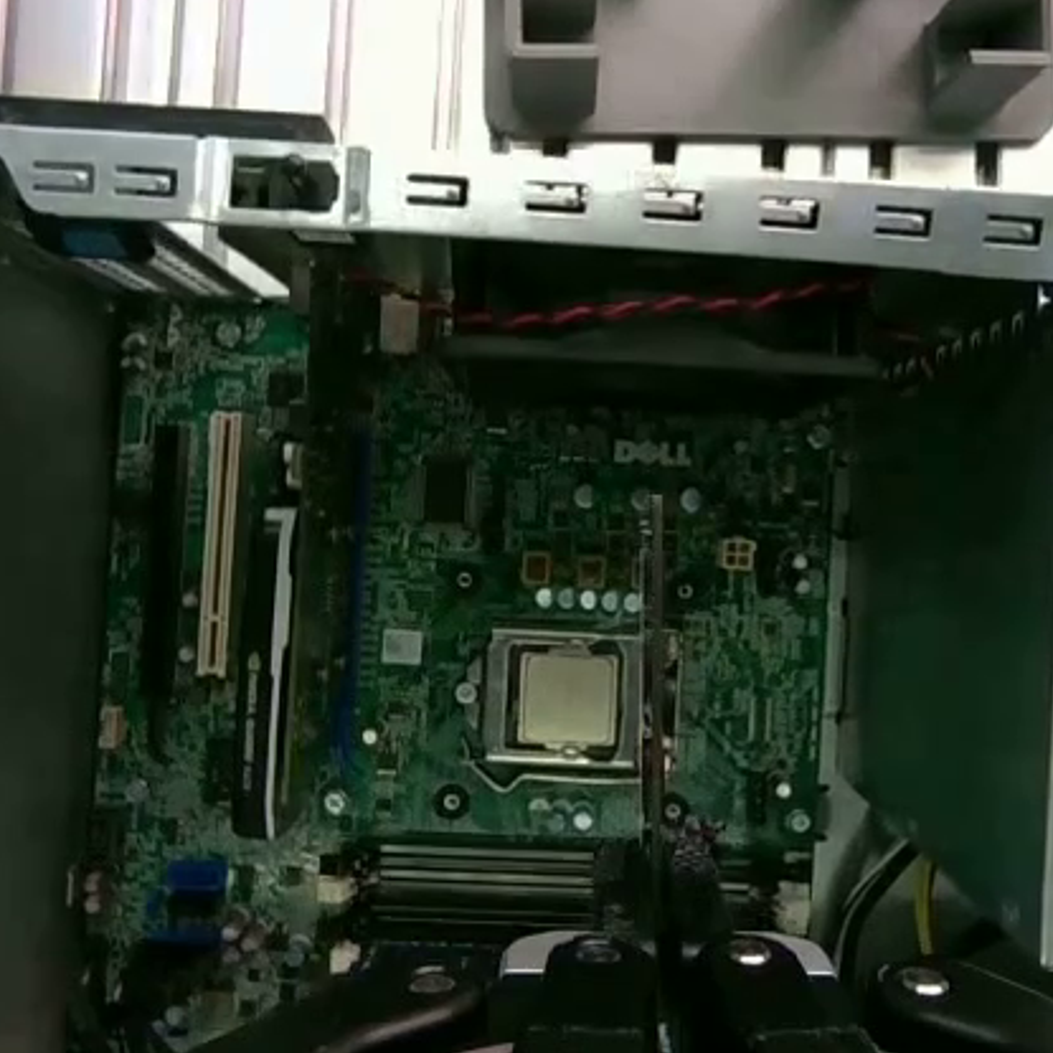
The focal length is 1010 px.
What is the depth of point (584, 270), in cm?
20.2
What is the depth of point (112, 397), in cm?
33.9
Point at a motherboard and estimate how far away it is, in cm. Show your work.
Position in the image: (478, 721)
Opposite edges: (107, 664), (817, 722)
Apparent size = √((817 - 107)² + (722 - 664)²) = 712 px
True size ≈ 24.2 cm
Depth = focal length × true size / apparent size = 1010 × 24.2 / 712 = 34.3 cm
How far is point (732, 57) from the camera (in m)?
0.358
